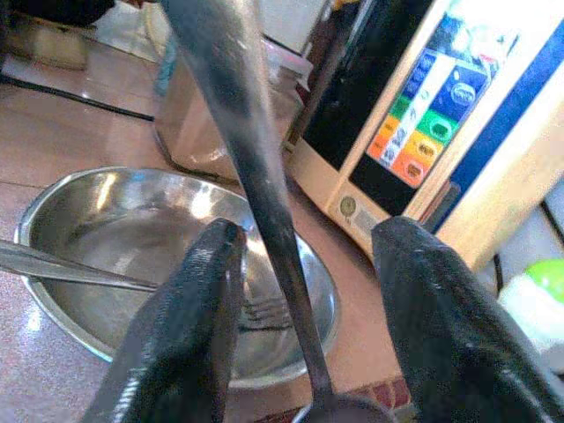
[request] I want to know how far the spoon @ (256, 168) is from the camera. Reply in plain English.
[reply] The camera sees the spoon @ (256, 168) at a depth of 6.5 centimeters.
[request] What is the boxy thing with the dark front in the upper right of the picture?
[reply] A microwave oven
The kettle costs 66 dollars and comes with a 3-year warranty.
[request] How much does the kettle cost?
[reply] 66 dollars
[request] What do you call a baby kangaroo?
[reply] A joey
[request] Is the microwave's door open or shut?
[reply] Shut
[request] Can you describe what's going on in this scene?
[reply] A gripper with dark fingers is reaching over a kitchen counter, with a metal utensil close to the camera. Below it sits a shiny metal bowl with a fork in it, and a clear container and a microwave with a colourful label stand behind.
